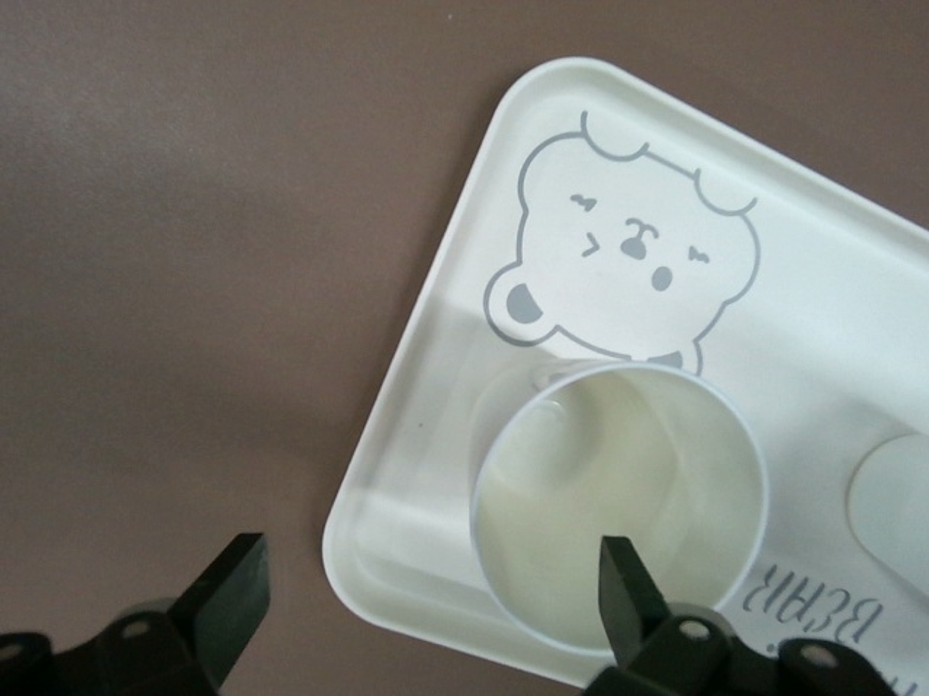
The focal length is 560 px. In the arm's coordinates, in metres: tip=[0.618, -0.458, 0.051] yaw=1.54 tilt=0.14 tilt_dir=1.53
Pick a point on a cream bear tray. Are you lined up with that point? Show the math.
Cream bear tray: pixel (624, 228)
Spot straight below the gripper: (424, 505)
Error right in the picture ~ 0.079 m
Error up in the picture ~ 0.103 m
Picture right, in the arm's axes = (cos(yaw), sin(yaw)) = (cos(1.54), sin(1.54)) = (0.031, 1.000)
Picture up, in the arm's axes = (-sin(yaw), cos(yaw)) = (-1.000, 0.031)
Move = error right * picture right + error up * picture up = 0.079 * (0.031, 1.000) + 0.103 * (-1.000, 0.031) = (-0.101, 0.082) m
New position = tip + move = (0.618, -0.458) + (-0.101, 0.082) = (0.517, -0.376) m
Distance to move = sqrt((-0.101)**2 + 0.082**2) = 0.130 m
Lined up (within 0.02 m)? 0.130 >= 0.02, so no
